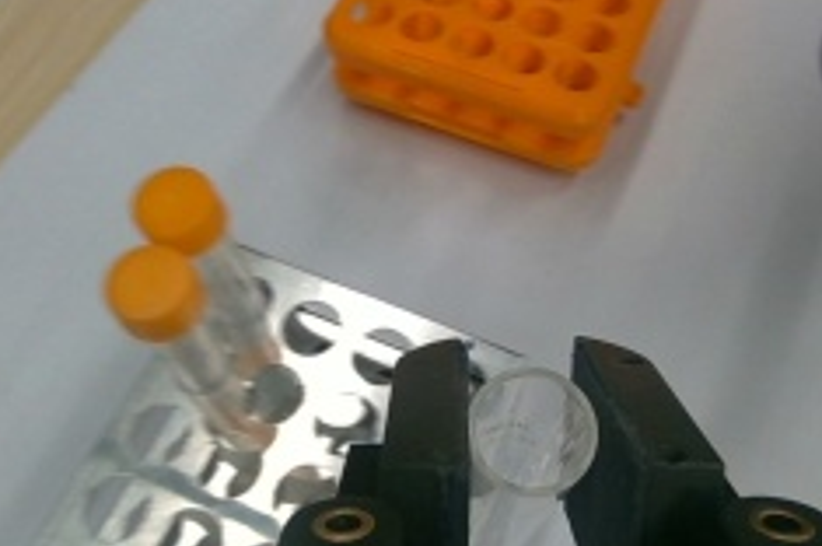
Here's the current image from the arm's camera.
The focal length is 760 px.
(1) gripper aperture needed for the orange cap at x=176, y=201? (in millimetres) Use a full sentence.
Solution: In reality, the orange cap at x=176, y=201 is 21mm wide.
(2) Can you tell how far the orange cap at x=176, y=201 is from the camera? (in millimetres) Use a full sentence.
Solution: Measured from the camera, the orange cap at x=176, y=201 is 182mm away.
(3) What's the range from the camera to the orange-capped tube at x=155, y=292? (in millimetres) Use a full sentence.
Solution: The depth of the orange-capped tube at x=155, y=292 is 173mm.
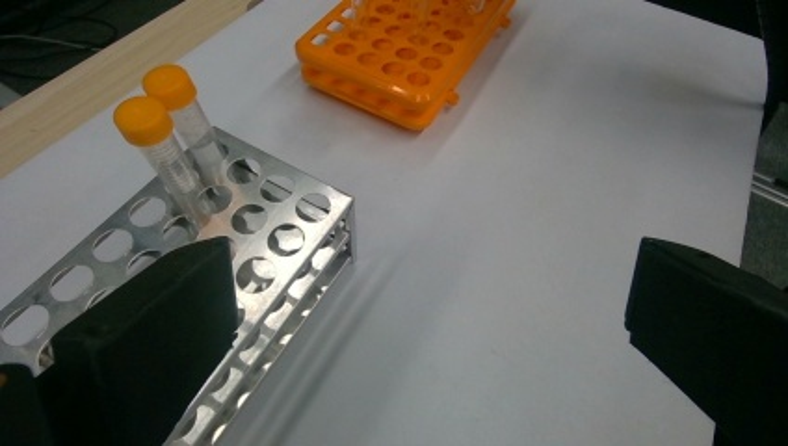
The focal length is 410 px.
(4) Can you tell how far the wooden strip is from the camera? (in millimetres) Use a full sentence.
Solution: Measured from the camera, the wooden strip is 365mm away.
(5) What's the range from the camera to the orange cap at x=168, y=84? (in millimetres) Use a full sentence.
Solution: The depth of the orange cap at x=168, y=84 is 183mm.
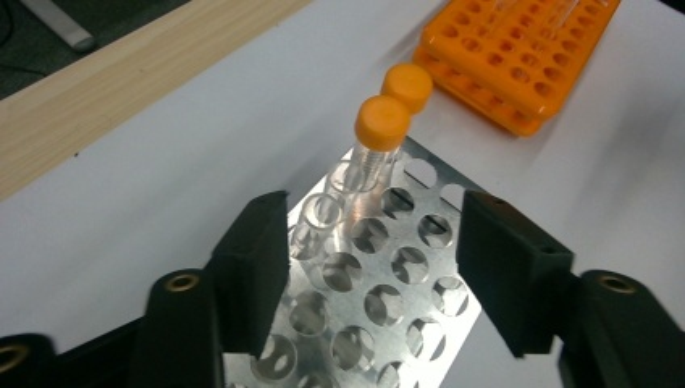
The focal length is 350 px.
(6) Can you tell how far the orange-capped tube at x=407, y=83 is from the camera? (in millimetres) Use a full sentence.
Solution: Measured from the camera, the orange-capped tube at x=407, y=83 is 147mm away.
(7) What's the range from the camera to the orange rack? (in millimetres) Use a full sentence.
Solution: The depth of the orange rack is 294mm.
